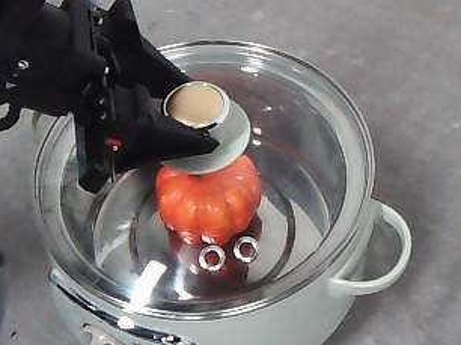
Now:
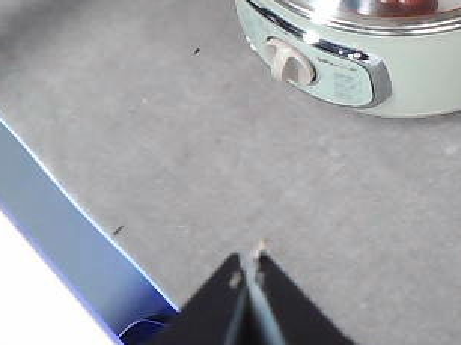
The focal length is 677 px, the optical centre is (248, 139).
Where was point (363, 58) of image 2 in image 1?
[176, 340]
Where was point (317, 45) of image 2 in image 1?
[131, 332]
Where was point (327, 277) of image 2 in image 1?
out of view
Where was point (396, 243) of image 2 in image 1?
out of view
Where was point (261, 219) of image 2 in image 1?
out of view
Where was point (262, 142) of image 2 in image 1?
out of view
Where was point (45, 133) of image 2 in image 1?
out of view
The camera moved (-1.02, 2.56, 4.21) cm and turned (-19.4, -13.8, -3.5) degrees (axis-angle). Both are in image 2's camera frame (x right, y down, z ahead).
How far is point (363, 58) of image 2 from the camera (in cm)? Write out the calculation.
In image 1: (176, 340)
Lens distortion: small
Without the rotation = (176, 340) rotated by (19.4, 13.8, 3.5) degrees = (336, 105)
Parallax in y = 105 − 58 = 47 px
Pixels from centre = 105 − 139 = -34 px
Depth = (focal length × move down − pixels from centre × move ahead) ÷ parallax = (677 × 2.56 − (-34) × 4.21) ÷ 47 = (1733.12 − (-143.14)) ÷ 47 = 1876.26 ÷ 47 = 39.9 cm
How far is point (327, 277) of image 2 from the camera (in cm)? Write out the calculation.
In image 1: out of view, so can't triangulate
Depth by eye ≈ 46.8 cm
